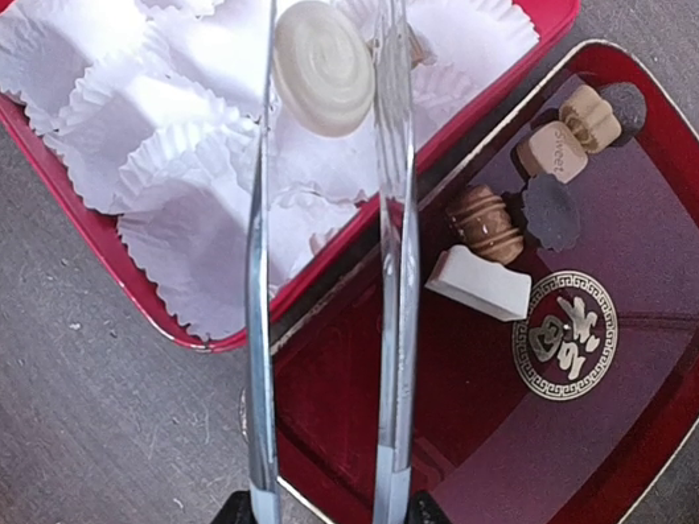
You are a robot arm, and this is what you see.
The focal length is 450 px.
Scanning the image left to right, which of the white paper cups or the white block at x=472, y=281 would the arm reach last?
1. the white block 2. the white paper cups
=> 1
If this shot were printed on clear film and looked at from the back, would the white paper cups appear on the left or right of the white block at x=472, y=281?
1. left 2. right
=> 2
Were the photo printed and hung upside down on a wall, which of the white block at x=472, y=281 or the white paper cups would be seen nearer the ceiling?
1. the white paper cups 2. the white block
=> 2
